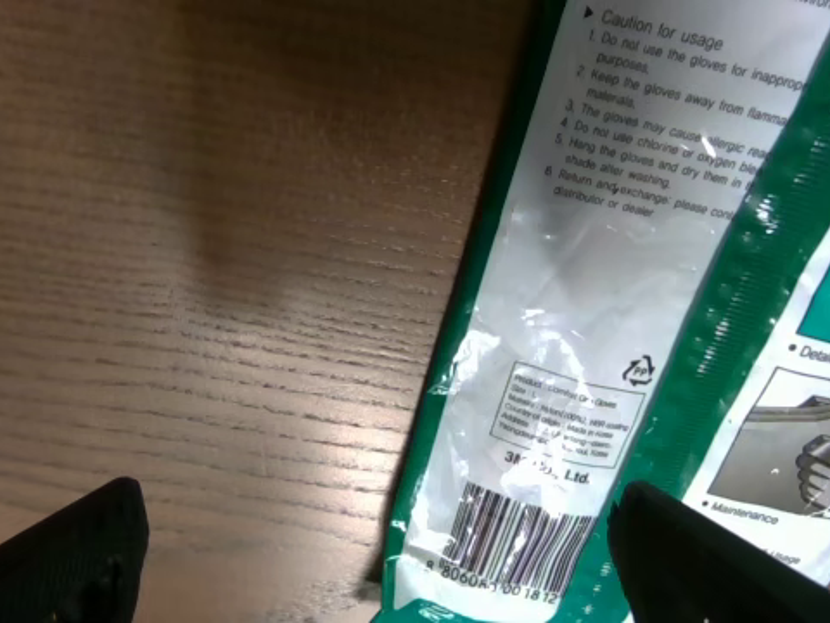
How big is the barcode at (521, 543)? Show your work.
Real size ≈ 3.6 cm
Edge pixels: (453, 524), (576, 559)
Size in the image = √((576 − 453)² + (559 − 524)²) = 128 px
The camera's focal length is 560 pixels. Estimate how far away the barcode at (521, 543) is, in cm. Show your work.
Distance = focal length × real size / size in the image = 560 × 3.6 / 128 = 15.8 cm
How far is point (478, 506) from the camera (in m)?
0.155
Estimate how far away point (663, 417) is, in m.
0.142
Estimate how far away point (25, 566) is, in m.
0.067
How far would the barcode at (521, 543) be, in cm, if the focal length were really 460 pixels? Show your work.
Distance = focal length × real size / size in the image = 460 × 3.6 / 128 = 12.9 cm
